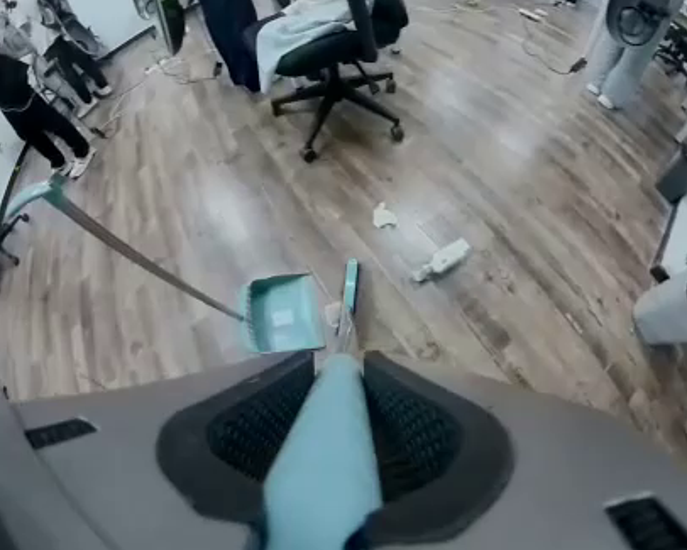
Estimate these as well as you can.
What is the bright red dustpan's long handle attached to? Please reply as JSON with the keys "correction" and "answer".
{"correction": "The dustpan is teal, not bright red.", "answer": "The long handle is attached to the back of the teal pan."}
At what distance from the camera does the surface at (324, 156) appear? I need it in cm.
102.5 cm.
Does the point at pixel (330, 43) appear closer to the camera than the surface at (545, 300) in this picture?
Yes.
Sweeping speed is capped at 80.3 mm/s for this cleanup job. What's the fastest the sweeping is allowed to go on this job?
80.3 mm/s
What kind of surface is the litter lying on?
A wood-look plank floor
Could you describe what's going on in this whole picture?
A robot or gripper-mounted camera looks down at a room where a teal dustpan and a brush-like tool are close to some pale litter. A dark swivel chair with a light cloth on it stands further back, and people's legs can be seen near the upper corners. Some cables also lie around on the floor.
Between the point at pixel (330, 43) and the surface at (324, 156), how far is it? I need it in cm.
48.9 cm.
